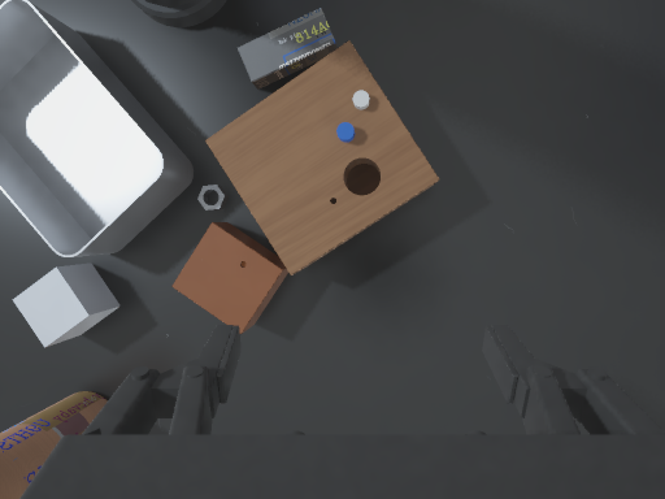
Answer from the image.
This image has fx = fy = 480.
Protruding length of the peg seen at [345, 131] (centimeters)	0.9
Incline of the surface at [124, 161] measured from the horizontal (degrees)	0
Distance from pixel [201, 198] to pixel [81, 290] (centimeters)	11.5
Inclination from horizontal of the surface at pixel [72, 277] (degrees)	89
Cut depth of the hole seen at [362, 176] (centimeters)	3.0
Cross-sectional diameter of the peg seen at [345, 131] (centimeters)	1.2
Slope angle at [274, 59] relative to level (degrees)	0
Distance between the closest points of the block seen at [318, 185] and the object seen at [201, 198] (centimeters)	1.9
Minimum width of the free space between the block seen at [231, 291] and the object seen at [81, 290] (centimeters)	6.5
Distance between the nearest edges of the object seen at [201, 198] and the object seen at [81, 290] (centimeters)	10.9
